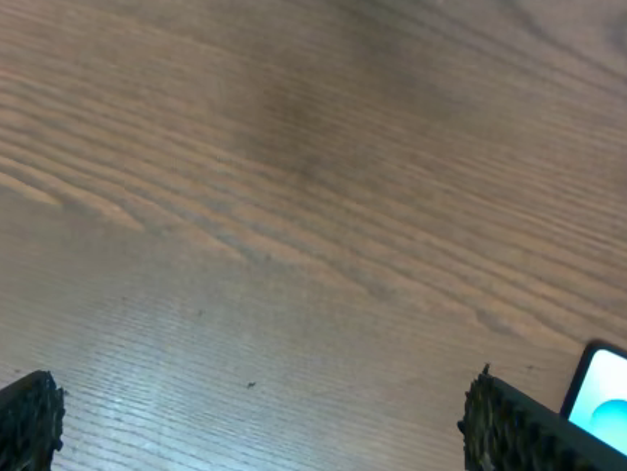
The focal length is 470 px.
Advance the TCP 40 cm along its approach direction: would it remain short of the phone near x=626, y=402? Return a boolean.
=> false
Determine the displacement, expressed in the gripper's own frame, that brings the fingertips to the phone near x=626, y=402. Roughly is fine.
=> 25 cm to the right, 17 cm down, 17 cm forward
